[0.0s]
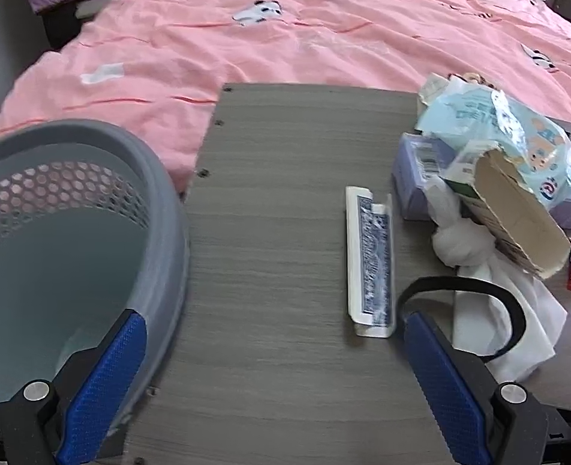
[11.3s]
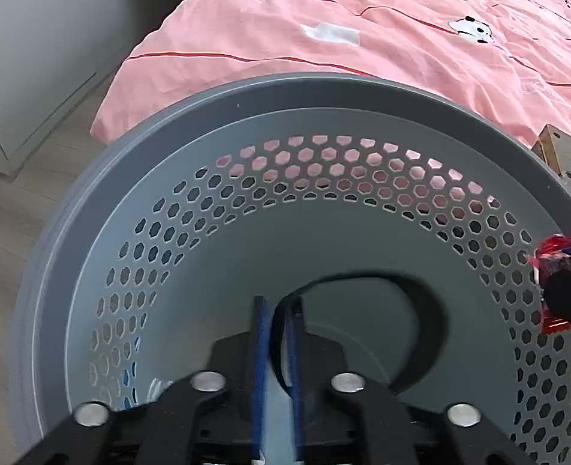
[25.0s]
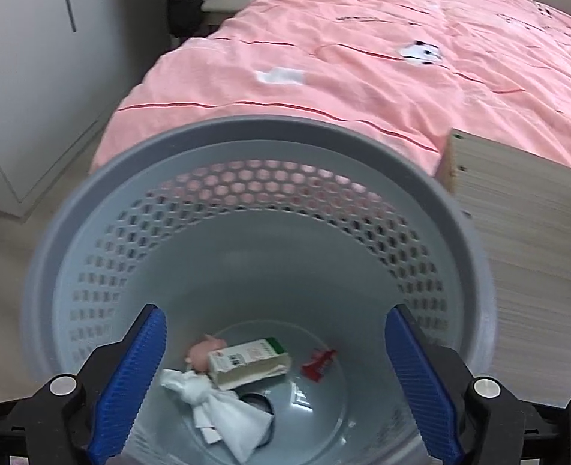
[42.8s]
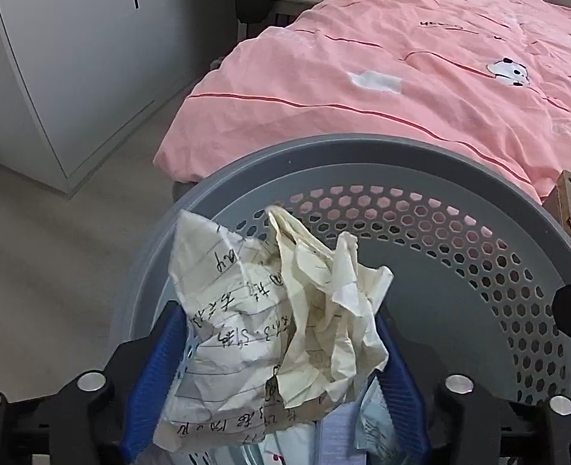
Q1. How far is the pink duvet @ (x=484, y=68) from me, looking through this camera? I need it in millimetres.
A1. 531 mm

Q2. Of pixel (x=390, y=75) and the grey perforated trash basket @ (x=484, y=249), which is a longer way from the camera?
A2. Pixel (x=390, y=75)

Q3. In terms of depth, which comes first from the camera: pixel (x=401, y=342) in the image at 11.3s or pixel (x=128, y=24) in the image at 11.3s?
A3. Pixel (x=401, y=342) in the image at 11.3s

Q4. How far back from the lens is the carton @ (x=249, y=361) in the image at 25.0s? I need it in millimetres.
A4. 358 mm

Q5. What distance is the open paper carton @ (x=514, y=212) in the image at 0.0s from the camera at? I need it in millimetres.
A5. 162 mm

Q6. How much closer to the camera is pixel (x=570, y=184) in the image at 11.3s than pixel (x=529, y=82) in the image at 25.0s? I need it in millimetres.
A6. 355 mm

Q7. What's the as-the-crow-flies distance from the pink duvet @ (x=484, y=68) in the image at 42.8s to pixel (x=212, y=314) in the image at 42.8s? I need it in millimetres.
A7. 645 mm

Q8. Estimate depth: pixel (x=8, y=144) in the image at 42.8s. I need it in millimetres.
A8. 1029 mm

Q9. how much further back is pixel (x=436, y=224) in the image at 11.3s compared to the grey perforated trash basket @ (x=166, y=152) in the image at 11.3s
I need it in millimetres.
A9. 76 mm

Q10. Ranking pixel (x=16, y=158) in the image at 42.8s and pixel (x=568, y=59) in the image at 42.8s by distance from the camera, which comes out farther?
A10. Pixel (x=16, y=158) in the image at 42.8s

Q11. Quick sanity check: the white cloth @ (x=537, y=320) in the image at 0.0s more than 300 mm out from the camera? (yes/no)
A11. No

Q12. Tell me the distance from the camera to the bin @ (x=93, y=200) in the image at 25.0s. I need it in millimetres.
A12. 219 mm

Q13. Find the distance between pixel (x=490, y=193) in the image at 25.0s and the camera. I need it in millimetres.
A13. 264 mm

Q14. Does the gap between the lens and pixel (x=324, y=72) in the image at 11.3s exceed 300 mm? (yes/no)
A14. No

